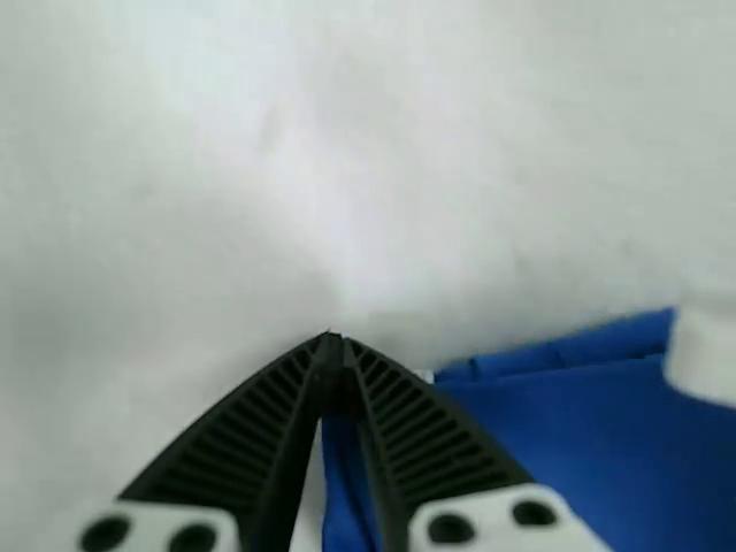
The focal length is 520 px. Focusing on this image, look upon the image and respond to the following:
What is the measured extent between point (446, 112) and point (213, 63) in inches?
1.98

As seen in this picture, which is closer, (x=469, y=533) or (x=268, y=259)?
(x=469, y=533)

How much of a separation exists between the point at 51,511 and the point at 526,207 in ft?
0.48

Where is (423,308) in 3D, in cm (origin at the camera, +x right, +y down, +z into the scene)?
(1.3, 0.8, 12.3)

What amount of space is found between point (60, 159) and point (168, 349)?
0.05 m

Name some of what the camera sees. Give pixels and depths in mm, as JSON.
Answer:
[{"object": "blue shirt", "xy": [552, 437], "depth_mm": 128}, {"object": "white table", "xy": [346, 138], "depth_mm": 113}]

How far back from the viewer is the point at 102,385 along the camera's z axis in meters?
0.13

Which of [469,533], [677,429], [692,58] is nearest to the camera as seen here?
[469,533]

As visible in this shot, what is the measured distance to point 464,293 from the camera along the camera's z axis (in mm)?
121

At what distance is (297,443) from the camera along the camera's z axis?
0.330ft

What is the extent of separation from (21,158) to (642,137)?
0.13m

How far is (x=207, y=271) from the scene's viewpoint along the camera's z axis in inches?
4.78

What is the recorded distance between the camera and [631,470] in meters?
0.13

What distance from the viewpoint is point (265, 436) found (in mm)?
95

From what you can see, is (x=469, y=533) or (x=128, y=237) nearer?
(x=469, y=533)

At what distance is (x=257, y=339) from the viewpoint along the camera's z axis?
0.406 ft

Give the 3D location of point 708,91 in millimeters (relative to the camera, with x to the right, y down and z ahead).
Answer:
(70, -38, 107)

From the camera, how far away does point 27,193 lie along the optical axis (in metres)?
0.12
